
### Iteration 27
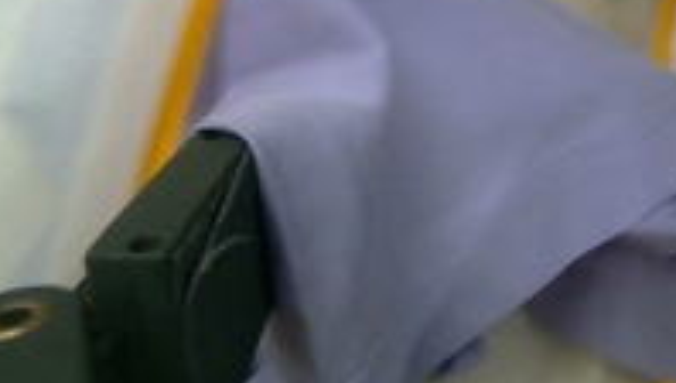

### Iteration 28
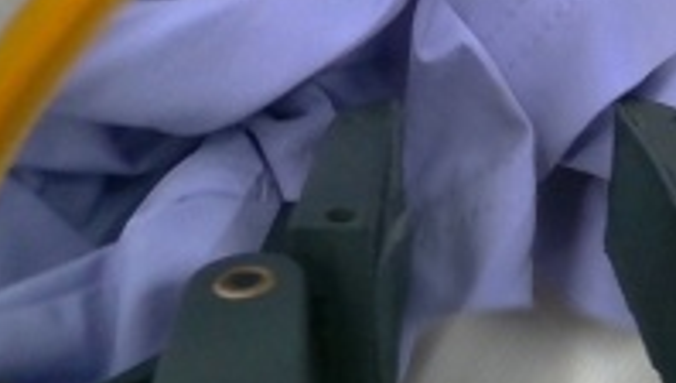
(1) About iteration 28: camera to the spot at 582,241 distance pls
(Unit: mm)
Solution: 126 millimeters.
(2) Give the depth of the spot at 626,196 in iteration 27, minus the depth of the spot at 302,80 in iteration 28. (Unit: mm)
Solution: 55 millimeters.
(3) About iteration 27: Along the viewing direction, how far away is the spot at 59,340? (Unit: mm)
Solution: 66 millimeters.
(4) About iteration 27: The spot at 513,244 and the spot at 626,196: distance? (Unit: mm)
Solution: 29 millimeters.
